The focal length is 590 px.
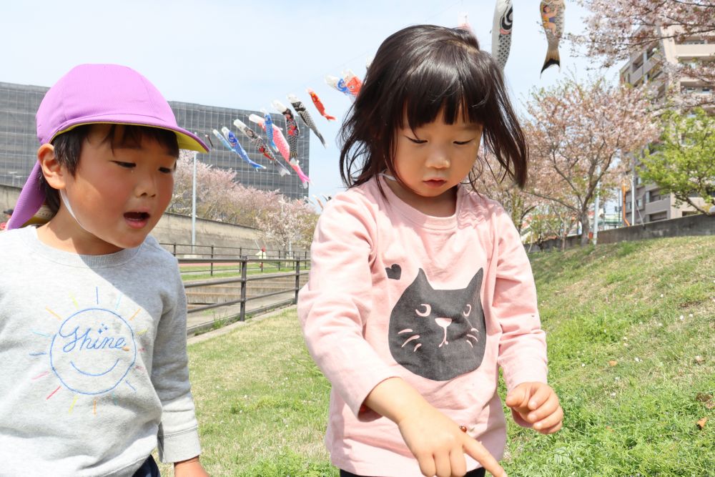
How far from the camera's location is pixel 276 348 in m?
7.40

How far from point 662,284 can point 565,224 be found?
2823cm

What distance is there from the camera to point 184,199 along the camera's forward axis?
4081 cm

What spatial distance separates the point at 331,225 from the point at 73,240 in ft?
2.26

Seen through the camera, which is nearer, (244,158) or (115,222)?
(115,222)

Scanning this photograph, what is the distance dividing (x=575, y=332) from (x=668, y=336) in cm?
124

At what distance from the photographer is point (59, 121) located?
1.39 m

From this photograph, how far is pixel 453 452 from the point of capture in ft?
2.89

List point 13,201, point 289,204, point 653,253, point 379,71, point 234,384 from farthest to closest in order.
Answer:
point 289,204 > point 13,201 > point 653,253 > point 234,384 > point 379,71

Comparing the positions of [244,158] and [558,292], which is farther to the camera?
[244,158]

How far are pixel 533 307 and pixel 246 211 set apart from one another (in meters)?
50.2

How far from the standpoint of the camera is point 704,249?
7723 millimetres

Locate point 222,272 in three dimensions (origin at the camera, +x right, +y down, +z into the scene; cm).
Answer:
(-463, 115, 2023)

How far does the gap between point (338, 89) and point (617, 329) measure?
8.24 meters

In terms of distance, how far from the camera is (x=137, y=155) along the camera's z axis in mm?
1405

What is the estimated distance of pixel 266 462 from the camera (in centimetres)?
306

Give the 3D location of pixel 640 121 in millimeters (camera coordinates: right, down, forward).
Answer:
(7502, -3084, 15586)

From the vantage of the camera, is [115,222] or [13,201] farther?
[13,201]

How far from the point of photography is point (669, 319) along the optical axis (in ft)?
16.7

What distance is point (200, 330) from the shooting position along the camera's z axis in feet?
28.4

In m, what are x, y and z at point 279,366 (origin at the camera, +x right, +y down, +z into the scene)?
(-0.85, 1.40, 6.43)

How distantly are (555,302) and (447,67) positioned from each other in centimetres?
787

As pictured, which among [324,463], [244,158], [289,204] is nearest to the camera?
[324,463]
